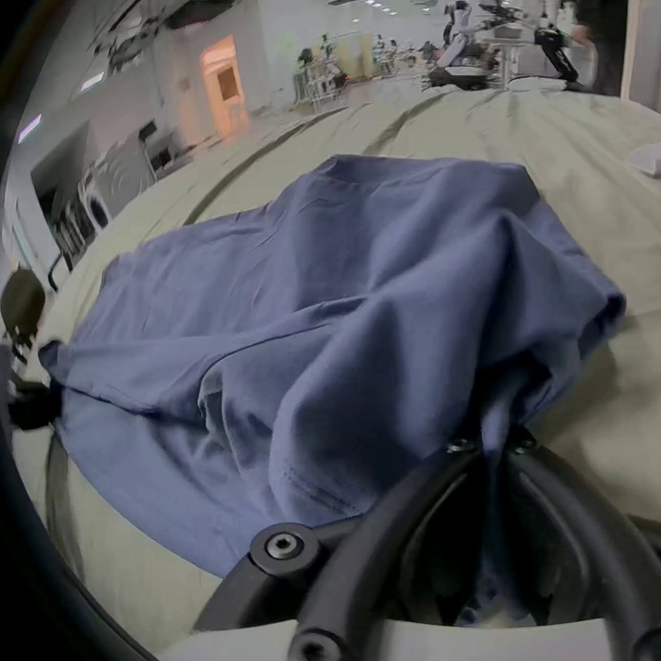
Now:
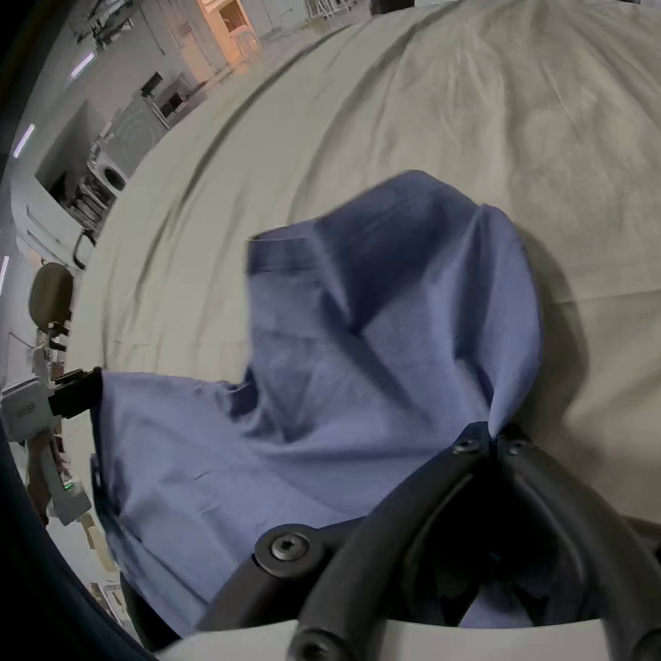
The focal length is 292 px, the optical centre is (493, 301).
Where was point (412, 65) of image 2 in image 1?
[406, 145]
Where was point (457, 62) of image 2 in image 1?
[446, 144]
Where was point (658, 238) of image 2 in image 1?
[632, 274]
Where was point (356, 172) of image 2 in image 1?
hidden
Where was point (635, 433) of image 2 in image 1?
[646, 433]
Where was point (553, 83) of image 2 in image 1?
[530, 162]
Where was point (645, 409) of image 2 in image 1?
[650, 410]
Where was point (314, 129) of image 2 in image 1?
hidden
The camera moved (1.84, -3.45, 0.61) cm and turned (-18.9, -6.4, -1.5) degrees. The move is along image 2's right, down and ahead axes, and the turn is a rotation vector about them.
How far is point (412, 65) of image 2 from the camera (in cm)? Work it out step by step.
Same point in image 1: (406, 145)
Lens distortion: too large to triangulate
Depth by eye ≈ 24.6 cm
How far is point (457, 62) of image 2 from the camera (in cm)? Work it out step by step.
Same point in image 1: (446, 144)
Lens distortion: too large to triangulate
Depth by eye ≈ 23.9 cm
